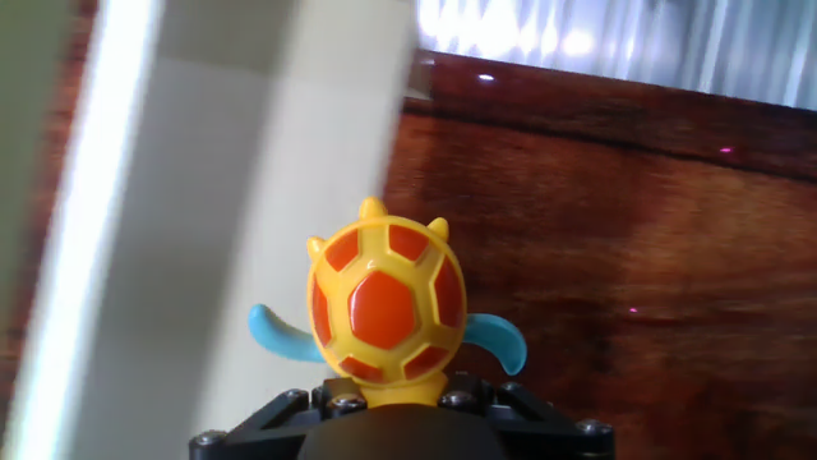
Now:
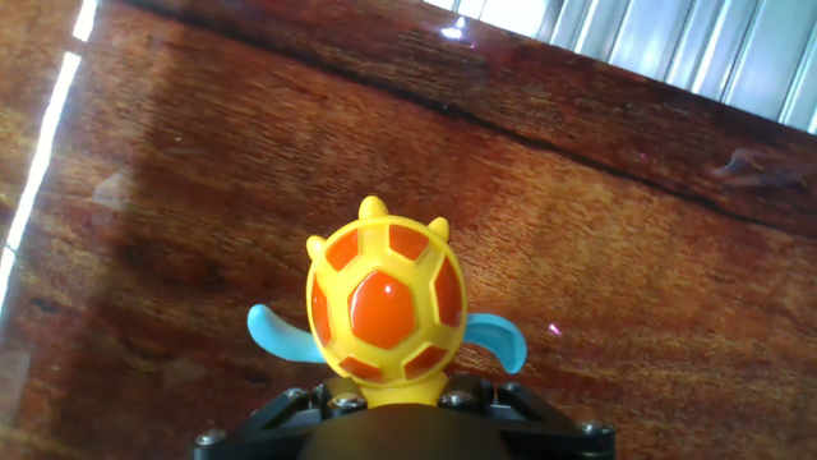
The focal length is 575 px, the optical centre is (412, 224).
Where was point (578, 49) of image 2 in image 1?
[704, 89]
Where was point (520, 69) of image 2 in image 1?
[666, 109]
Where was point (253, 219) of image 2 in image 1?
[499, 238]
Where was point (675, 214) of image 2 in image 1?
[791, 190]
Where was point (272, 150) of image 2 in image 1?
[505, 190]
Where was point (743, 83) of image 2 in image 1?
out of view
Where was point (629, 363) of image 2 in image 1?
[776, 296]
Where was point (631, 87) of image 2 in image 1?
[745, 109]
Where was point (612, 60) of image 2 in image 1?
[729, 93]
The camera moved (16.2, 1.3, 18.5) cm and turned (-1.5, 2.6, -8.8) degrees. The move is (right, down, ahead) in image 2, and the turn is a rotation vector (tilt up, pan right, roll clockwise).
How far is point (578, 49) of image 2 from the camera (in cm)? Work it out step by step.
Match in image 1: (704, 89)
Lens distortion: small
Corrected for the turn = (704, 89) rotated by (1.5, -2.6, 8.8) degrees = (691, 120)
Shift in x = 691 - 578 = 113 px
Pixels from centre = 691 - 412 = 279 px
Depth = (focal length * move right - pixels from centre * move ahead) / shift = (575 * 16.2 - 279 * 18.5) / 113 = (9315 - 5161.5) / 113 = 4153.5 / 113 = 36.8 cm
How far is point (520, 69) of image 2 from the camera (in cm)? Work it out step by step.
Match in image 1: (666, 109)
Lens distortion: small
Corrected for the turn = (666, 109) rotated by (1.5, -2.6, 8.8) degrees = (652, 133)
Shift in x = 652 - 520 = 132 px
Pixels from centre = 652 - 412 = 240 px
Depth = (focal length * move right - pixels from centre * move ahead) / shift = (575 * 16.2 - 240 * 18.5) / 132 = (9315 - 4440) / 132 = 4875 / 132 = 36.9 cm
